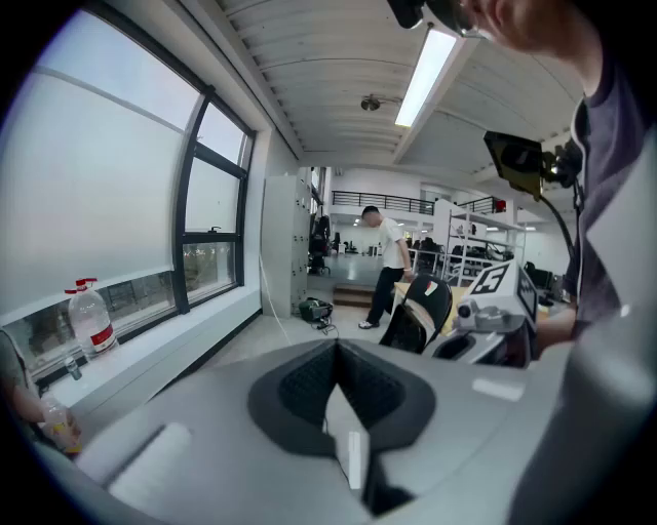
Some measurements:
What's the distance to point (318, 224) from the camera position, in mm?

3151

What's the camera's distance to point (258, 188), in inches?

68

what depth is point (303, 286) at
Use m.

2.49

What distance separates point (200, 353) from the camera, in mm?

957

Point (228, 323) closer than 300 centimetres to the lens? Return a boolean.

True

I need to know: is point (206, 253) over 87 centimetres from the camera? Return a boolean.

True

